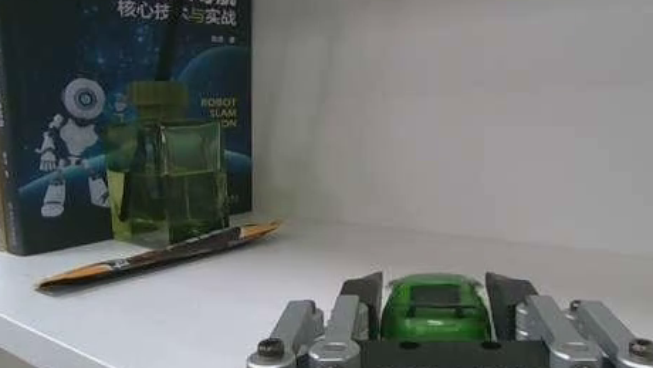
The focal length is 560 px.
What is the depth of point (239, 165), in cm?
50.0
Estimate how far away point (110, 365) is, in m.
0.208
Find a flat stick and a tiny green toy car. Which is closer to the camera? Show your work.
Flat stick: at (161, 256), depth ≈ 33.7 cm
Tiny green toy car: at (439, 307), depth ≈ 20.0 cm
Comparison: 20.0 < 33.7
Answer: tiny green toy car
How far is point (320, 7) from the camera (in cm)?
44.3
